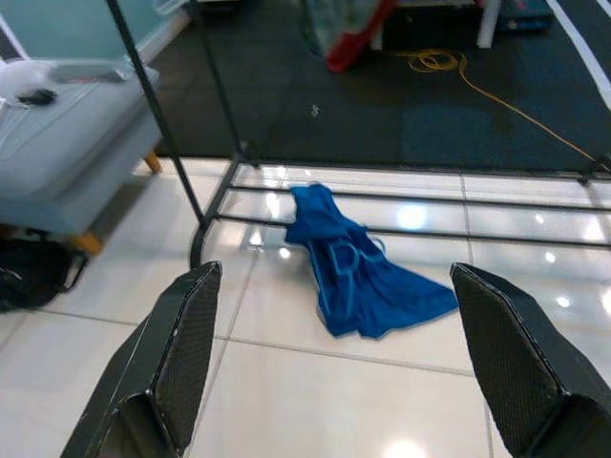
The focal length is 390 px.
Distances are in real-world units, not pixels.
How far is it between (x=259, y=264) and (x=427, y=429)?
1.788 ft

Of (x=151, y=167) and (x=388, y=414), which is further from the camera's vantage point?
(x=151, y=167)

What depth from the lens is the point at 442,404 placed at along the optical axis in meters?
0.759

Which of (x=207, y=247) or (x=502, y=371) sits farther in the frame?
(x=207, y=247)

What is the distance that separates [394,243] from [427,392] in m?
0.383

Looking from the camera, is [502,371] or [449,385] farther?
[449,385]

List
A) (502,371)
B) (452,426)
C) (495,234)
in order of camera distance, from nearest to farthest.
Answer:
(502,371), (452,426), (495,234)

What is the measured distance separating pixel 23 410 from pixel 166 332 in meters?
1.020

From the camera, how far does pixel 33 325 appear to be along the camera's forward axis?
97.0 cm

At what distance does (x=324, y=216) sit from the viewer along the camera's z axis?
3.039 ft

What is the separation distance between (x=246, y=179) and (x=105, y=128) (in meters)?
0.443

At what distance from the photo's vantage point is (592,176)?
1.084 metres

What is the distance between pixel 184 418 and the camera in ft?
0.264

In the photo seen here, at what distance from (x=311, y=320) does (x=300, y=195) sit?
30.7 centimetres

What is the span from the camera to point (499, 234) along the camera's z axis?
3.302ft

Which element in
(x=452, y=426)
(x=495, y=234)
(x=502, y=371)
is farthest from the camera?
(x=495, y=234)

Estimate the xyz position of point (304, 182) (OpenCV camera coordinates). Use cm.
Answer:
(0.0, -13.2, 122.7)

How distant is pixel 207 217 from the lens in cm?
96.9

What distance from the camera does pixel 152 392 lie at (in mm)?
68

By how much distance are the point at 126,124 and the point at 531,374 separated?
1140mm

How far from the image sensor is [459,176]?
1.169m

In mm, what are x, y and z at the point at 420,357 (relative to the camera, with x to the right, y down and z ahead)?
(250, 286, 825)

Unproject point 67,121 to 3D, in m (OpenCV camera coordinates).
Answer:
(-0.567, -0.246, 0.922)
